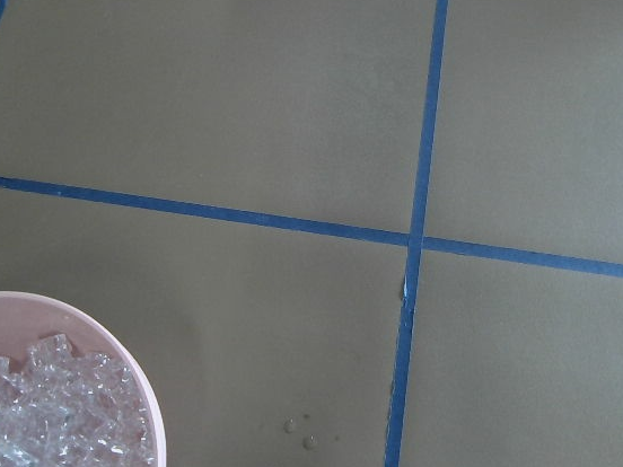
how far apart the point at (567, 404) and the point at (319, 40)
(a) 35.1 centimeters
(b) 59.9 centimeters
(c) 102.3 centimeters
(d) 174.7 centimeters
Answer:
(a)
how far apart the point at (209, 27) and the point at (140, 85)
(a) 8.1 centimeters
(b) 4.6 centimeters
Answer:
(a)
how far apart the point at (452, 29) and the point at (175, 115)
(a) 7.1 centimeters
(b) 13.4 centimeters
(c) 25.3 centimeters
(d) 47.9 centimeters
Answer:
(c)
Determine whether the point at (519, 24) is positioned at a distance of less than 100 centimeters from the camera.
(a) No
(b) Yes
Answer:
(b)
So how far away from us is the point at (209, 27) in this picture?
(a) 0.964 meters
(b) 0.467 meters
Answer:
(b)
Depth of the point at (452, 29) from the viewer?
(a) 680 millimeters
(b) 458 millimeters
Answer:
(b)
